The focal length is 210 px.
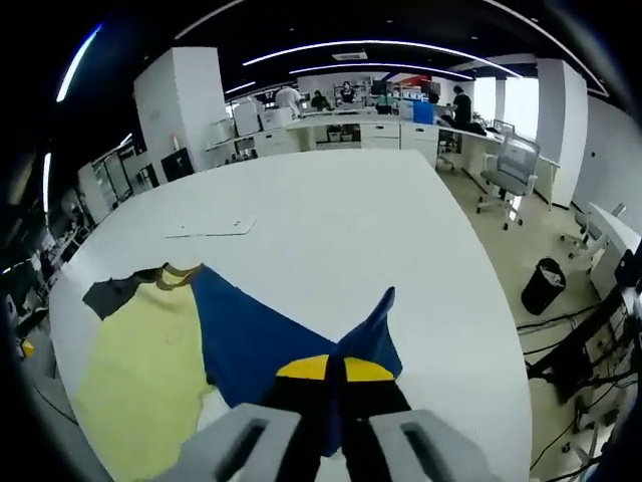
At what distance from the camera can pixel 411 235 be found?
1.153 feet

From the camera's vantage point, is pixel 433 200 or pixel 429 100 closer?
pixel 433 200

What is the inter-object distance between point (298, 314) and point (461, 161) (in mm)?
3509

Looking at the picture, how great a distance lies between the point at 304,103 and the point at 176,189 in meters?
4.964

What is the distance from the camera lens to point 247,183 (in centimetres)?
64.1

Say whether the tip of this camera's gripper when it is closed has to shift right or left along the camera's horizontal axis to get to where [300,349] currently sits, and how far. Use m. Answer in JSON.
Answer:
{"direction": "left", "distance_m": 0.044}

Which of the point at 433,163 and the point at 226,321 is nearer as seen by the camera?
the point at 226,321

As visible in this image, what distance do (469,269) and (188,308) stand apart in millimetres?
436

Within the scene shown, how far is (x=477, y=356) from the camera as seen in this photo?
181 millimetres

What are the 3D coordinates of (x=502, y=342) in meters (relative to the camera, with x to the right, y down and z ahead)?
(0.212, 0.106, 0.184)

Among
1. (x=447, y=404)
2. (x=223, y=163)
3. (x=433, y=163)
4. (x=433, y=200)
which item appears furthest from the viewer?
(x=223, y=163)

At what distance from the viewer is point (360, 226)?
1.261 feet

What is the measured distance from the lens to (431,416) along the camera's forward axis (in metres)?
0.051

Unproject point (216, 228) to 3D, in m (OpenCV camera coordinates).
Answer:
(-0.268, -0.067, 0.442)

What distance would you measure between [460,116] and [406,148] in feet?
8.564

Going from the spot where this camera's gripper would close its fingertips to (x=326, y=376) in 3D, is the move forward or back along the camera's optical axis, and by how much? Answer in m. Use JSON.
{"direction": "back", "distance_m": 0.039}

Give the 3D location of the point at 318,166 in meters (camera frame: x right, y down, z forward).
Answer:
(-0.042, -0.308, 0.671)

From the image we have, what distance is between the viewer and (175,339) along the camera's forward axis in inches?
8.85

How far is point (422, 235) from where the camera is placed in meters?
0.348

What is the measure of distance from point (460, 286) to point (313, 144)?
3.048 meters

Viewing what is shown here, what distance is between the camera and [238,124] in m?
1.879

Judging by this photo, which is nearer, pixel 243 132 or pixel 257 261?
pixel 257 261

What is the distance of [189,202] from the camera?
2.026 feet

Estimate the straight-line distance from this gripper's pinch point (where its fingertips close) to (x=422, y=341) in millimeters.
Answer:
131

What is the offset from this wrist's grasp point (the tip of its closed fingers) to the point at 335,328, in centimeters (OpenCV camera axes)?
(-0.6, 2.8, 11.1)

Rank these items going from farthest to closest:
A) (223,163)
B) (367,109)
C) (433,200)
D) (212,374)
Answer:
1. (367,109)
2. (223,163)
3. (433,200)
4. (212,374)

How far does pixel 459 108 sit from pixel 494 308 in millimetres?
4534
